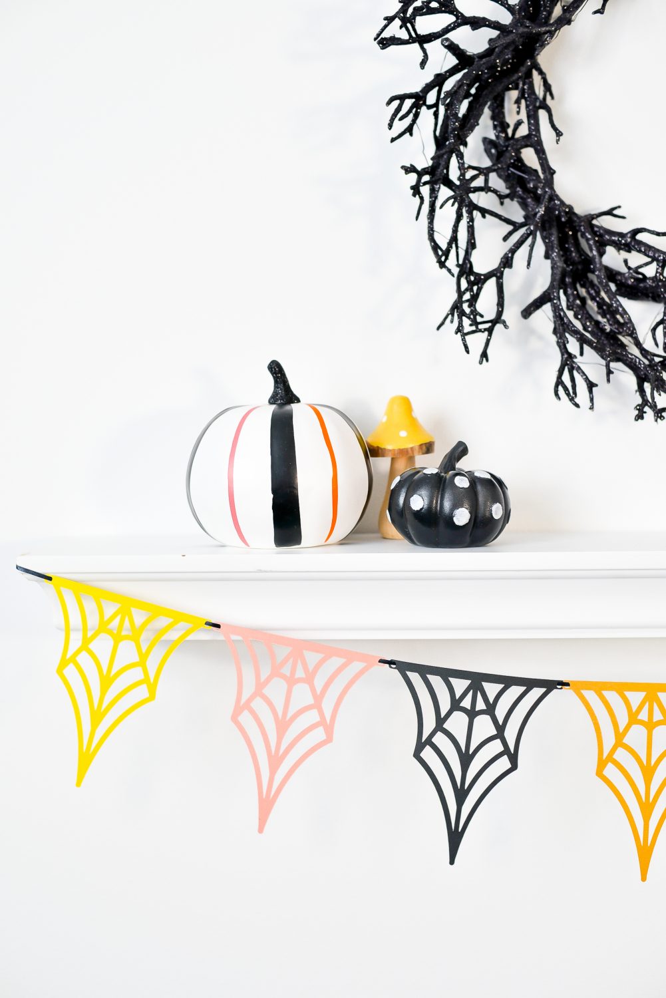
Quick one: depth of the black pumpkin with white polka dot at pixel (450, 504)? Reply in plain English.
Looking through the camera, the black pumpkin with white polka dot at pixel (450, 504) is about 900 mm away.
What's the minimum gripper opening that fits around the white striped pumpkin at pixel (279, 473)? Reply in plain English.
In reality, the white striped pumpkin at pixel (279, 473) is 158 mm wide.
How wide is the mushroom cap at pixel (400, 431) where the fingers would close on it? Reply in plain English.
The estimated width of the mushroom cap at pixel (400, 431) is 53 mm.
Depth estimate for the mushroom cap at pixel (400, 431), please. Reply in plain English.
The mushroom cap at pixel (400, 431) has a depth from the camera of 983 mm.
